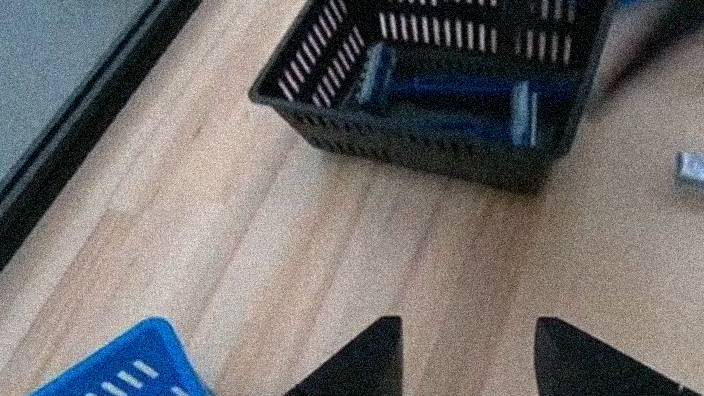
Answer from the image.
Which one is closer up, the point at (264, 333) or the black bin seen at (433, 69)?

point at (264, 333)

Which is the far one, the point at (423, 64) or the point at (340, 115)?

point at (423, 64)

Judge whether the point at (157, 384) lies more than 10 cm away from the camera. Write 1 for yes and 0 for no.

1

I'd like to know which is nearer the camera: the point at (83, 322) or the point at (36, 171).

point at (83, 322)

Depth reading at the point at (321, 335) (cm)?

26.2

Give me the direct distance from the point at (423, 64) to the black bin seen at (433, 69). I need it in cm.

0.8

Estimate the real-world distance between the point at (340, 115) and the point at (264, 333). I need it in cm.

10.8

